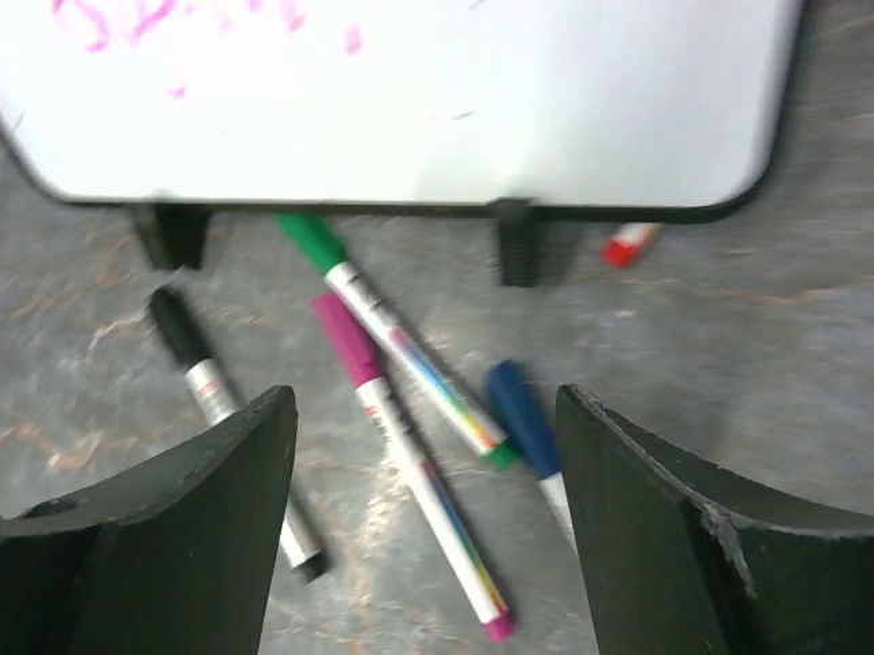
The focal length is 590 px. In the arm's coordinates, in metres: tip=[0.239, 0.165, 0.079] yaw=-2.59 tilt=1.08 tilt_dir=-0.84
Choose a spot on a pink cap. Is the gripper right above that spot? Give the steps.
Pink cap: at (344, 333)
Spot straight below the gripper: (486, 404)
Offset right in the image ~ -0.055 m
Offset up in the image ~ 0.028 m
Image right, in the arm's axes = (cos(yaw), sin(yaw)) = (cos(-2.59), sin(-2.59)) = (-0.852, -0.524)
Image up, in the arm's axes = (-sin(yaw), cos(yaw)) = (0.524, -0.852)
Move = offset right * image right + offset up * image up = -0.055 * (-0.852, -0.524) + 0.028 * (0.524, -0.852) = (0.062, 0.005) m
New position = tip + move = (0.239, 0.165) + (0.062, 0.005) = (0.301, 0.170) m
Distance to move = sqrt(0.062**2 + 0.005**2) = 0.062 m
Lined up (within 0.02 m)? 0.062 >= 0.02, so no
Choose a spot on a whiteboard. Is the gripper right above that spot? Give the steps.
Whiteboard: at (594, 103)
Spot straight below the gripper: (486, 404)
Offset right in the image ~ 0.044 m
Offset up in the image ~ 0.081 m
Image right, in the arm's axes = (cos(yaw), sin(yaw)) = (cos(-2.59), sin(-2.59)) = (-0.852, -0.524)
Image up, in the arm's axes = (-sin(yaw), cos(yaw)) = (0.524, -0.852)
Move = offset right * image right + offset up * image up = 0.044 * (-0.852, -0.524) + 0.081 * (0.524, -0.852) = (0.005, -0.092) m
New position = tip + move = (0.239, 0.165) + (0.005, -0.092) = (0.244, 0.073) m
Distance to move = sqrt(0.005**2 + (-0.092)**2) = 0.092 m
Lined up (within 0.02 m)? 0.092 >= 0.02, so no
